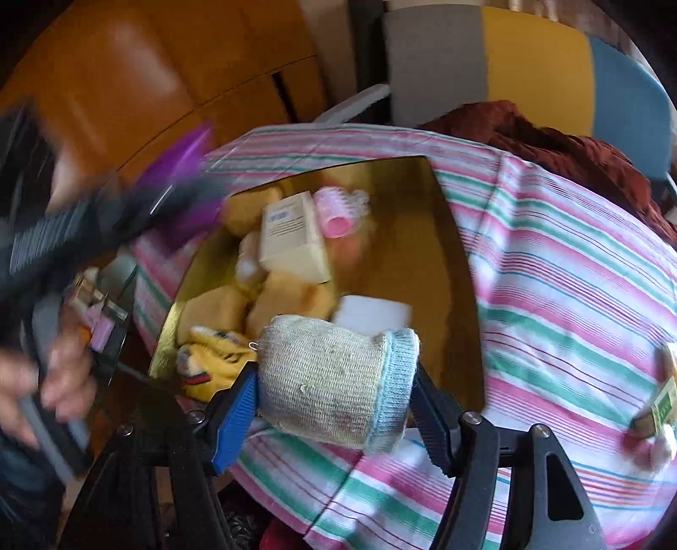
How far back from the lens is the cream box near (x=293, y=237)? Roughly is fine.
The distance from the camera to the cream box near (x=293, y=237) is 23 centimetres.
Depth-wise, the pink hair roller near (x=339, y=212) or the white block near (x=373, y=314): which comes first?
The nearer to the camera, of the pink hair roller near (x=339, y=212) and the white block near (x=373, y=314), is the white block.
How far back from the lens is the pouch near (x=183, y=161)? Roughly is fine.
The pouch near (x=183, y=161) is at a depth of 10 centimetres.
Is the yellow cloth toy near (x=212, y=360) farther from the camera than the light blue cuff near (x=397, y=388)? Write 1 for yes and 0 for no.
1
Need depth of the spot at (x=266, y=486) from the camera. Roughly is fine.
The camera is separated from the spot at (x=266, y=486) by 17 centimetres.
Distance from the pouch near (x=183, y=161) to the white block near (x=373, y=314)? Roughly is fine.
In the real scene, the white block near (x=373, y=314) and the pouch near (x=183, y=161) are separated by 17 centimetres, point to point.
